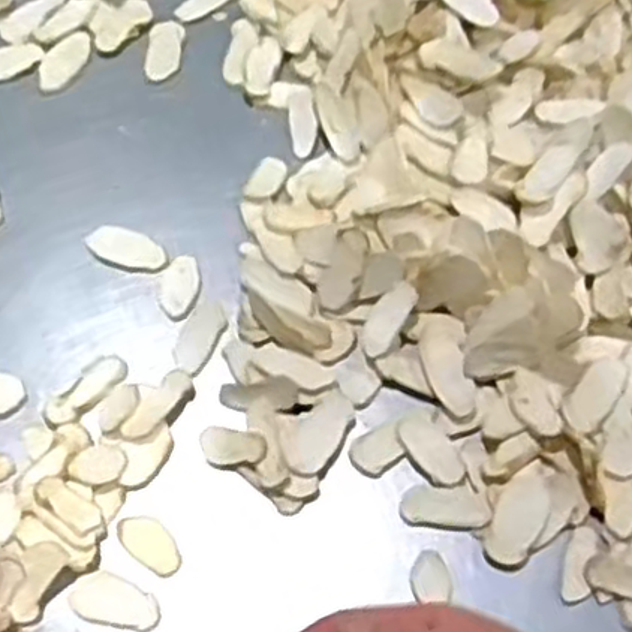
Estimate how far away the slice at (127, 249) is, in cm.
49.8
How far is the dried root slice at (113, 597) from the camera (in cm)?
43.4
